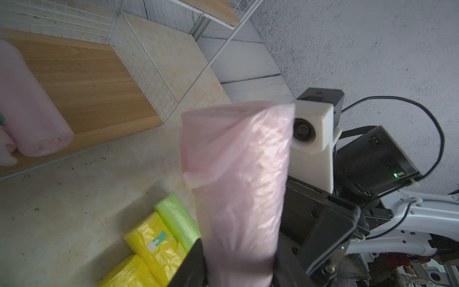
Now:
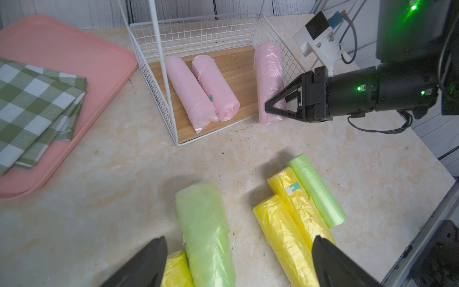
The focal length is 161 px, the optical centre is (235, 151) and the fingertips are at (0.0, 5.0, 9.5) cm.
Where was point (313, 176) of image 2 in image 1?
[183, 218]
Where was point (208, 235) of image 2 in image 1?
out of view
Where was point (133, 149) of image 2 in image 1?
out of view
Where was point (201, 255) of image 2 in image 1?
out of view
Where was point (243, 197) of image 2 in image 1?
[80, 273]
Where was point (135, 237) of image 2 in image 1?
out of view
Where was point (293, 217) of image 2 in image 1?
[157, 277]
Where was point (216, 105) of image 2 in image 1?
[13, 133]
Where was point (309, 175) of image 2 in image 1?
[179, 218]
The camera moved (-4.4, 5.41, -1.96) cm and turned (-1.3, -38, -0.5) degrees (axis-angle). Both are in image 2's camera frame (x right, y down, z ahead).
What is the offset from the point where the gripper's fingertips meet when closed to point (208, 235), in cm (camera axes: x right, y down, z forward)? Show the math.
Match in image 1: out of view, so can't triangulate
Depth by eye: about 21.0 cm
Right of the camera: about -3.5 cm
Down from the camera: about 10.2 cm
Offset = (right, down, depth) - fingertips = (-3.5, 10.2, 21.0) - (0.0, 5.0, 9.5) = (-3.5, 5.2, 11.5) cm
Is that point where the fingertips would close? no
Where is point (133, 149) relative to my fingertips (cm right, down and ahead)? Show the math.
Match in image 1: out of view, so can't triangulate
Depth by eye: about 27.4 cm
Right of the camera = (x - centre x) * depth / focal length = (133 - 235) * 27.4 / 161 = -17.4 cm
Down from the camera = (y - centre y) * depth / focal length = (149 - 151) * 27.4 / 161 = -0.3 cm
Offset = (right, down, depth) - fingertips = (-17.4, -0.3, 27.4) - (0.0, 5.0, 9.5) = (-17.4, -5.3, 17.9) cm
Is that point where the fingertips would close? no
